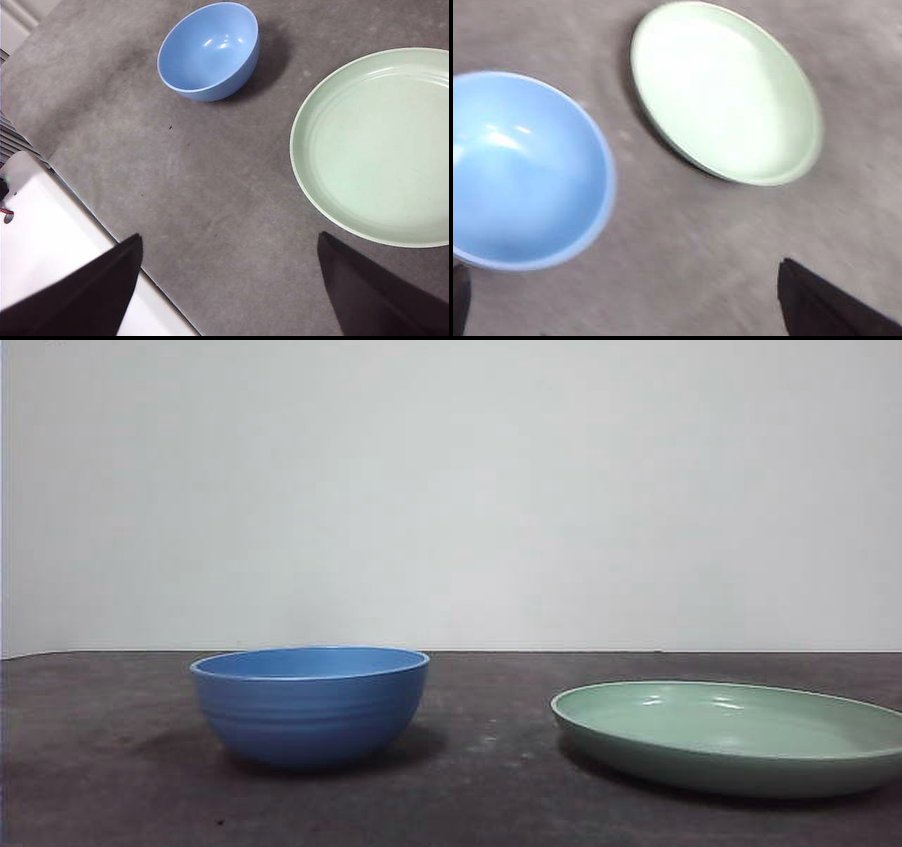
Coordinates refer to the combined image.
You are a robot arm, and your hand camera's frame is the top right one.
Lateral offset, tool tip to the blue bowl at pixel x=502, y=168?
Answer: 90mm to the left
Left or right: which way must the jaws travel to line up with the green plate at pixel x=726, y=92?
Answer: right
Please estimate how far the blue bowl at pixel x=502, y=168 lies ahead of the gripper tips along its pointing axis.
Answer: approx. 239mm
